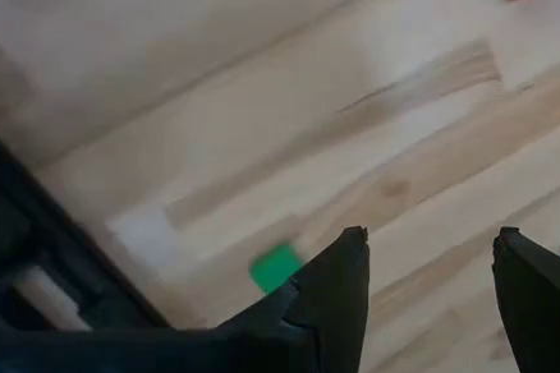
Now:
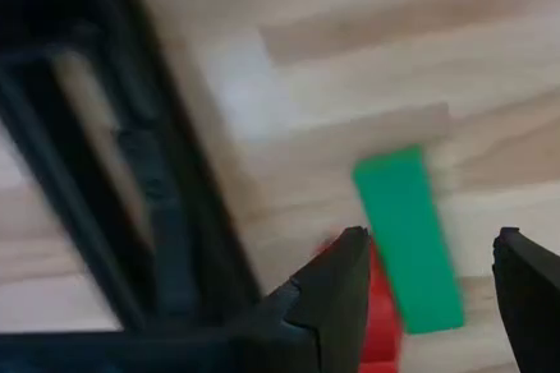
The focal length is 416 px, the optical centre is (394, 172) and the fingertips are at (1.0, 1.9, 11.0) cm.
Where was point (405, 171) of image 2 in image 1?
[284, 260]
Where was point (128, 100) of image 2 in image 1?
[80, 288]
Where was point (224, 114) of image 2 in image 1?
[152, 269]
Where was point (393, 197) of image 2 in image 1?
[280, 279]
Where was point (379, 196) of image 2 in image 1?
[271, 281]
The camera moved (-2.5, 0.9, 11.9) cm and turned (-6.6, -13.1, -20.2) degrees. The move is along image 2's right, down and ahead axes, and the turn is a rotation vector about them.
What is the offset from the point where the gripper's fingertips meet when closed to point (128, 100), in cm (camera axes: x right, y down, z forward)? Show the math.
Match in image 1: (80, 288)
Lens distortion: small
With the camera's turn undone = (80, 288) rotated by (6.6, 13.1, 20.2) degrees = (201, 144)
Shift in x = 201 - 128 = 73 px
Pixels from centre = 201 - 394 = -193 px
Depth = (focal length * move right - pixels from centre * move ahead) / shift = (416 * (-2.5) - (-193) * 11.9) / 73 = (-1040 - (-2296.7)) / 73 = 1256.7 / 73 = 17.2 cm
Right of the camera = (x - centre x) * depth / focal length = (128 - 394) * 17.2 / 416 = -11.0 cm
Down from the camera = (y - centre y) * depth / focal length = (100 - 172) * 17.2 / 416 = -3.0 cm
Offset = (right, down, depth) - fingertips = (-11.0, -3.0, 17.2) - (1.0, 1.9, 11.0) = (-12.0, -4.9, 6.2) cm
Between the fingers? no
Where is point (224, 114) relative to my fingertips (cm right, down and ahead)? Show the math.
Match in image 1: (152, 269)
Lens distortion: small
With the camera's turn undone = (152, 269) rotated by (6.6, 13.1, 20.2) degrees = (258, 149)
Shift in y = 149 - 114 = 35 px
Pixels from centre = 149 - 172 = -23 px
Depth = (focal length * move down - pixels from centre * move ahead) / shift = (416 * 0.9 - (-23) * 11.9) / 35 = (374.4 - (-273.7)) / 35 = 648.1 / 35 = 18.5 cm
Right of the camera = (x - centre x) * depth / focal length = (224 - 394) * 18.5 / 416 = -7.6 cm
Down from the camera = (y - centre y) * depth / focal length = (114 - 172) * 18.5 / 416 = -2.6 cm
Offset = (right, down, depth) - fingertips = (-7.6, -2.6, 18.5) - (1.0, 1.9, 11.0) = (-8.6, -4.5, 7.5) cm
Between the fingers? no
